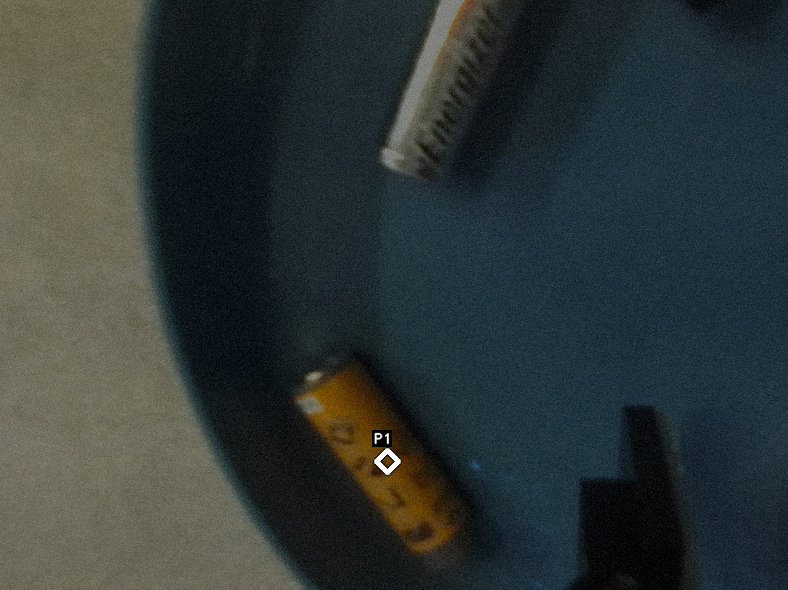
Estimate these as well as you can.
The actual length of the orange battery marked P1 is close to 4.4 cm.
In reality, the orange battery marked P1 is 1.4 cm wide.
